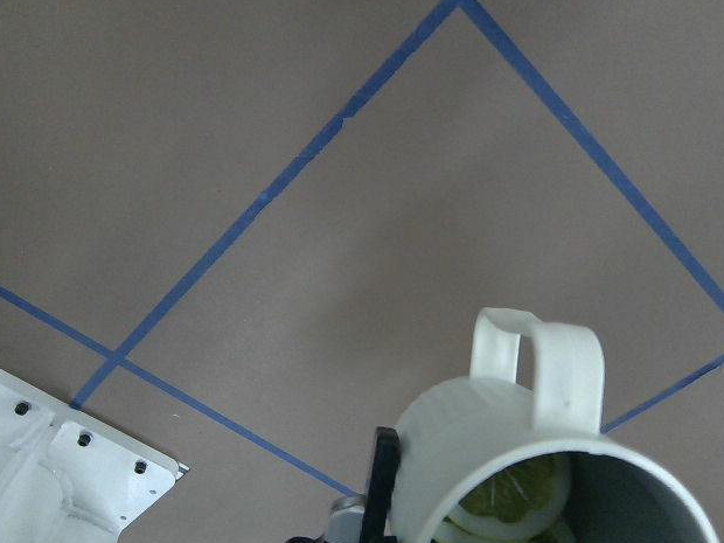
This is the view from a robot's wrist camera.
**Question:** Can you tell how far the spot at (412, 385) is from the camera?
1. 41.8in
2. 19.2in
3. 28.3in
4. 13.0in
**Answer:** 2

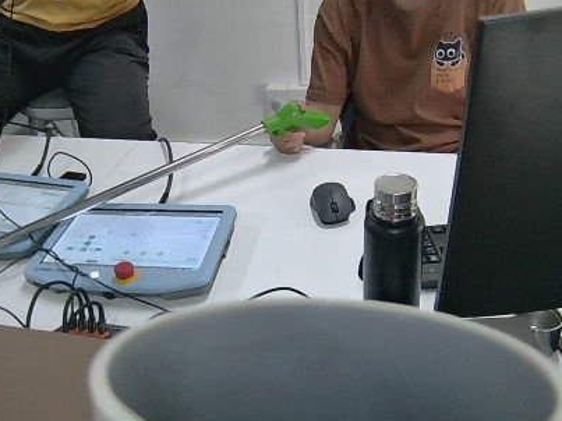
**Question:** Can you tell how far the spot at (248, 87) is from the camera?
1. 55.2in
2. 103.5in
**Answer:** 2

